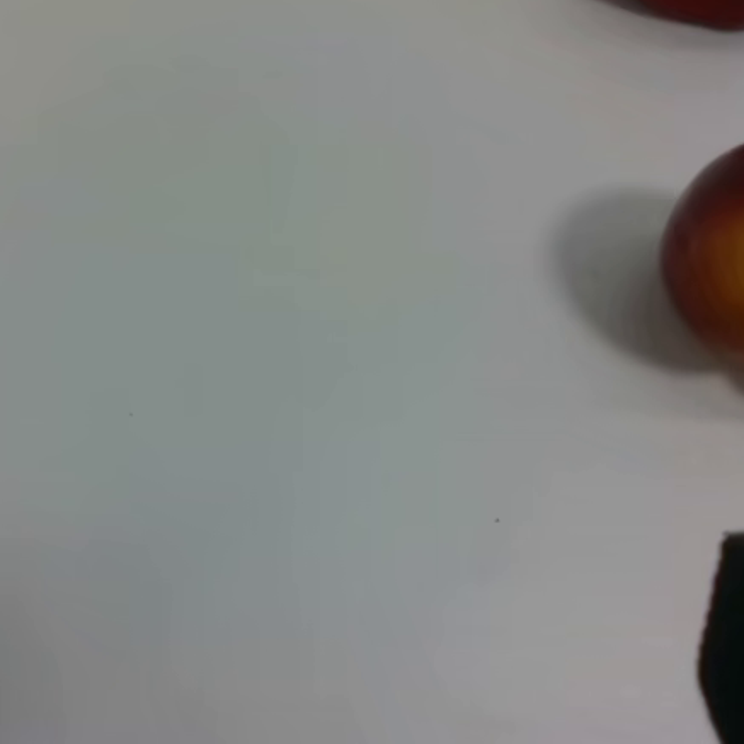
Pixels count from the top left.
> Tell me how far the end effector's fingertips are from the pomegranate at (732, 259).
287mm
